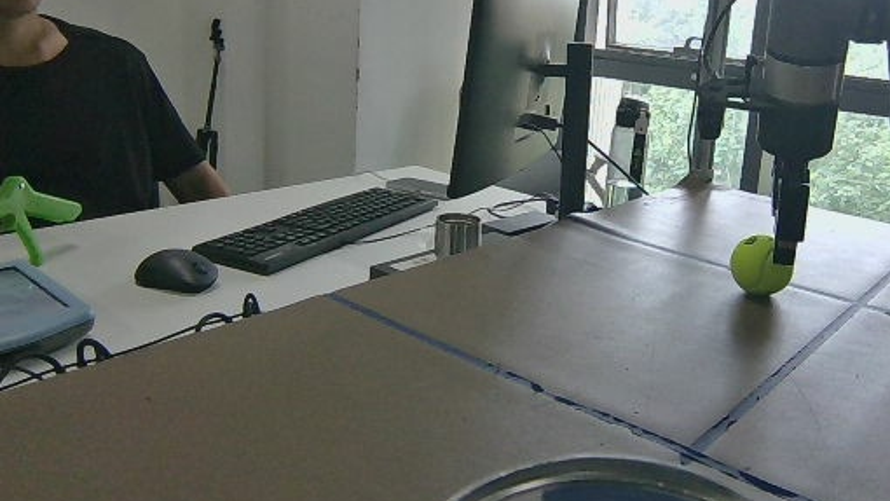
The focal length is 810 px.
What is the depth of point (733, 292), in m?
0.891
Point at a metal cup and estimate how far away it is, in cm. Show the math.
Pixel: (456, 231)
Edges: (435, 235), (480, 235)
Apparent span = 480 - 435 = 45 px
Real span: about 5.6 cm
Depth = focal length * real span / apparent span = 810 * 5.6 / 45 = 100.8 cm
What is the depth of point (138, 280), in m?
1.042
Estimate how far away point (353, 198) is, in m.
1.471
